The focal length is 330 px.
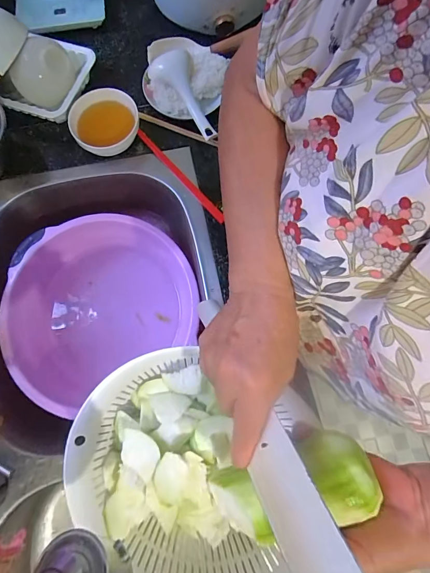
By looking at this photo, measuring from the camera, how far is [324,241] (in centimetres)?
26.0

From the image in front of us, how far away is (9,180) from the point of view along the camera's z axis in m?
0.511

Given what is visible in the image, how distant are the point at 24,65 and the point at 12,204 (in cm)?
23.3

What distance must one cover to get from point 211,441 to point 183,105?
502 millimetres

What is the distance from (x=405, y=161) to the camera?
0.207 meters

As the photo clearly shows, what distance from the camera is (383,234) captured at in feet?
0.763

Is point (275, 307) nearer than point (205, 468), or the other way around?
point (275, 307)

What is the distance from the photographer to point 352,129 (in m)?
0.230

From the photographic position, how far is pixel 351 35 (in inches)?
7.41

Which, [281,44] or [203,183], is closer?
[281,44]

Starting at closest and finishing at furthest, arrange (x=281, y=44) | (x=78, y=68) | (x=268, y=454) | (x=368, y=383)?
(x=281, y=44) < (x=268, y=454) < (x=368, y=383) < (x=78, y=68)

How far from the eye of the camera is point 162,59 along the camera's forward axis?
0.501 meters

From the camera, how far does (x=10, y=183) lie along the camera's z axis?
51.6cm

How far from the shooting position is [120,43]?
571 millimetres

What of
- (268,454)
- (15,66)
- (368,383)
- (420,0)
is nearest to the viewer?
(420,0)

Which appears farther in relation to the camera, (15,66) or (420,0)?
(15,66)

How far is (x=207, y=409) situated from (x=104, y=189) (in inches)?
15.63

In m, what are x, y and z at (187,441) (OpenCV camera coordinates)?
(-0.037, 0.176, 0.424)

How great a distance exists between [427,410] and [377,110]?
0.220 meters

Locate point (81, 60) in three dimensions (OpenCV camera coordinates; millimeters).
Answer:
(-238, -405, 501)

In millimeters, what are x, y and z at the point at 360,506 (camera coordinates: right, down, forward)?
(98, 149, 280)

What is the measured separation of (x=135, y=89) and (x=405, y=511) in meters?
0.672

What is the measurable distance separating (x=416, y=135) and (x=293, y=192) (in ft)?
0.314
